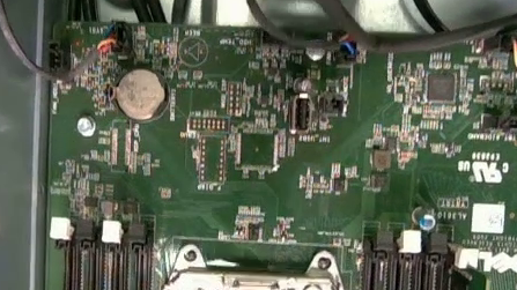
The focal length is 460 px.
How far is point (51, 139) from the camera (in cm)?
19.3
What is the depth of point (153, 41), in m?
0.19
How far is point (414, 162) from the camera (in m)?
0.19
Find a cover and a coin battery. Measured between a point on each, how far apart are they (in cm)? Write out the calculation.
Cover: at (253, 289), depth ≈ 18.4 cm
Coin battery: at (140, 94), depth ≈ 18.5 cm
Offset across the image ≈ 9.1 cm
Depth offset = 18.5 - 18.4 = 0.1 cm
Distance = sqrt(offset across the image^2 + depth offset^2) = sqrt(9.1^2 + 0.1^2) = 9.1 cm
